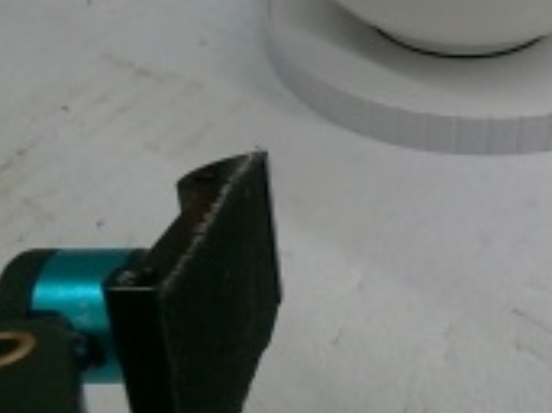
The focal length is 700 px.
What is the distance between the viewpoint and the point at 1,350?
0.08 meters

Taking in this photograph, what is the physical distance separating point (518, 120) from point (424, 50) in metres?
0.05

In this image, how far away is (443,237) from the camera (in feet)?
0.66

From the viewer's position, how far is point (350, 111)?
0.24m

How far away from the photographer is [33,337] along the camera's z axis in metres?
0.08

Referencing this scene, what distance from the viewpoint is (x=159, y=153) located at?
246mm

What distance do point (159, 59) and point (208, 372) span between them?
0.719ft

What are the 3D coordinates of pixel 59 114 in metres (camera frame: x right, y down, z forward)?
(-0.073, -0.032, 0.269)

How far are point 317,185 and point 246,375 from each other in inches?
5.20

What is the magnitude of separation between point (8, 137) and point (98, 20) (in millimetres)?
77

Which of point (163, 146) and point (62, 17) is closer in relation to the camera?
point (163, 146)

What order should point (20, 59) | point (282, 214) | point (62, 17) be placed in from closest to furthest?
point (282, 214) → point (20, 59) → point (62, 17)

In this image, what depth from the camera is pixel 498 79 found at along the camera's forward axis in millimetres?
232

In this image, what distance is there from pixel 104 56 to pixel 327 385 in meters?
0.18

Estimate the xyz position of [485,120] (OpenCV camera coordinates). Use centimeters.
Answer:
(6.7, -2.8, 21.9)

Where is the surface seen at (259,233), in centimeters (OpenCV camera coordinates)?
(-0.2, 0.4, 10.5)

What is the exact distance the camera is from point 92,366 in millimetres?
86

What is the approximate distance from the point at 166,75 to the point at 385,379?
158 mm

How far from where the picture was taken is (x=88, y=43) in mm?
303

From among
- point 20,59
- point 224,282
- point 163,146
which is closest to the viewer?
point 224,282

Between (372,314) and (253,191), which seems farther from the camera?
(372,314)

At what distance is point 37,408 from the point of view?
6.7 cm

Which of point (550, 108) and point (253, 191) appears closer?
point (253, 191)
